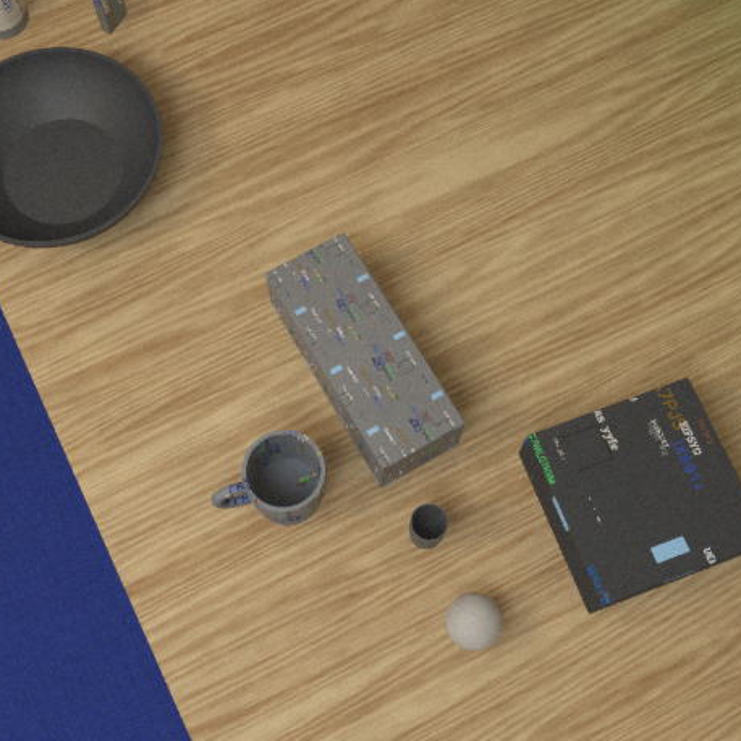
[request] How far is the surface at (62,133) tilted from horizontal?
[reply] 0°
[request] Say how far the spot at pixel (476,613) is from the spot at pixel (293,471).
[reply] 0.21 m
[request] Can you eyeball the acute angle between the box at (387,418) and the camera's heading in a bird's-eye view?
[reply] 32°
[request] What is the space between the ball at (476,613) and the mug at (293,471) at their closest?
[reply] 0.14 m
